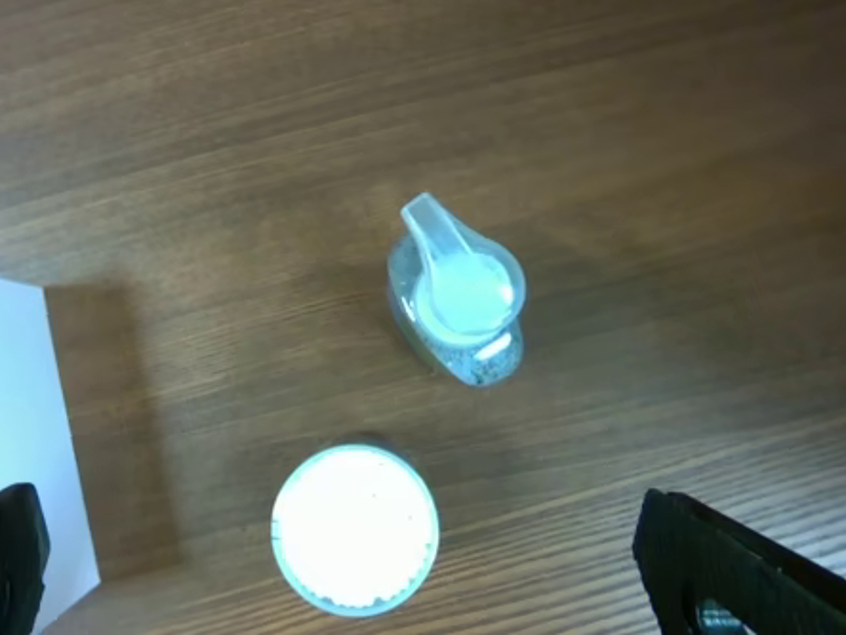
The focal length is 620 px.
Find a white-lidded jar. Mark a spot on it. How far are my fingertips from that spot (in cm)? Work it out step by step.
Where the fingertips would meet: at (355, 516), depth: about 9.5 cm
White-lidded jar: at (355, 527), depth: about 30.2 cm
Forward = object depth - fingertip depth = 30.2 - 9.5 = 20.7 cm
Right of the fingertips: about 0.0 cm
Down from the fingertips: about 8.2 cm
Straight-line distance = sqrt(forward^2 + right^2 + down^2) = sqrt(20.7^2 + 0.0^2 + 8.2^2) = 22.3 cm
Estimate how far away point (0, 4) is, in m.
0.42
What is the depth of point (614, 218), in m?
0.40
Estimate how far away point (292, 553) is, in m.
0.30
